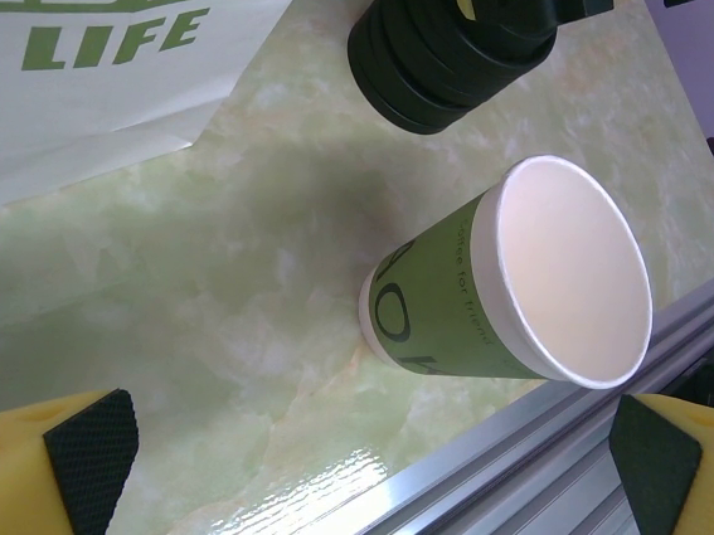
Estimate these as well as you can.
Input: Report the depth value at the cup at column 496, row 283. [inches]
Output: About 6.3 inches from the camera.
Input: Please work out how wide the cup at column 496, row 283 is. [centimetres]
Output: It measures about 11.2 centimetres.
